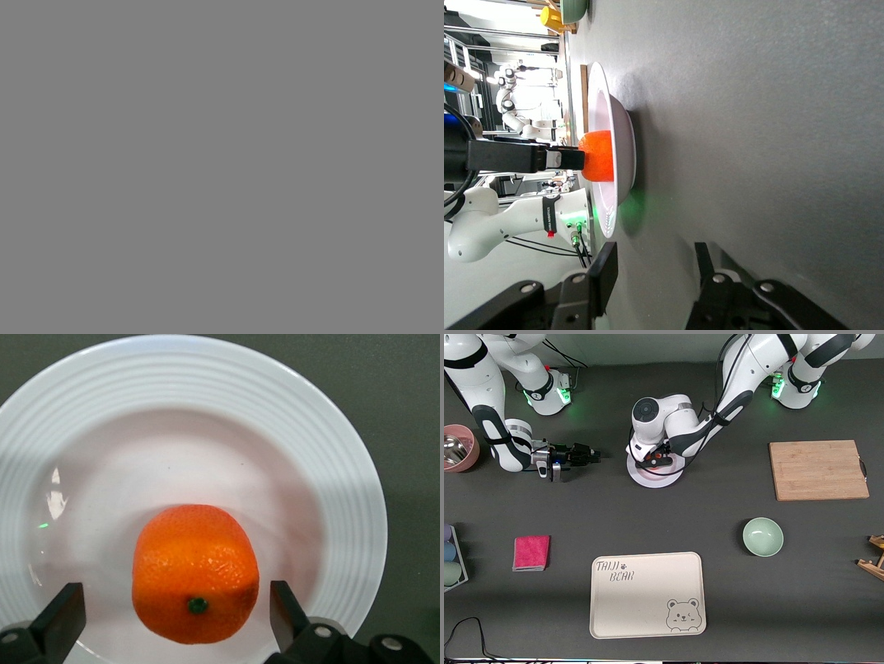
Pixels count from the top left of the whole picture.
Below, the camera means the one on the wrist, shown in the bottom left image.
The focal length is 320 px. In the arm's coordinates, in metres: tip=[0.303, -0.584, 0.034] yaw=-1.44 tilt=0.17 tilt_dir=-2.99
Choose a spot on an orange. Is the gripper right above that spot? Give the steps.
Orange: at (195, 584)
Spot straight below the gripper: (178, 602)
Gap right in the image: about 0.009 m
Gap up in the image: about 0.026 m
Image right, in the arm's axes = (cos(yaw), sin(yaw)) = (cos(-1.44), sin(-1.44)) = (0.130, -0.991)
Image up, in the arm's axes = (-sin(yaw), cos(yaw)) = (0.991, 0.130)
Move = gap right * image right + gap up * image up = 0.009 * (0.130, -0.991) + 0.026 * (0.991, 0.130) = (0.027, -0.006) m
New position = tip + move = (0.303, -0.584) + (0.027, -0.006) = (0.330, -0.590) m
Distance to move = sqrt(0.027^2 + (-0.006)^2) = 0.028 m
Lined up (within 0.02 m)? 0.028 >= 0.02, so no
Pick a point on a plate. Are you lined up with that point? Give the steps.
Plate: at (171, 372)
Spot straight below the gripper: (178, 602)
Gap right in the image: about 0.000 m
Gap up in the image: about 0.113 m
Image right, in the arm's axes = (cos(yaw), sin(yaw)) = (cos(-1.44), sin(-1.44)) = (0.130, -0.991)
Image up, in the arm's axes = (-sin(yaw), cos(yaw)) = (0.991, 0.130)
Move = gap right * image right + gap up * image up = 0.000 * (0.130, -0.991) + 0.113 * (0.991, 0.130) = (0.112, 0.015) m
New position = tip + move = (0.303, -0.584) + (0.112, 0.015) = (0.415, -0.569) m
Distance to move = sqrt(0.112^2 + 0.015^2) = 0.113 m
Lined up (within 0.02 m)? 0.113 >= 0.02, so no
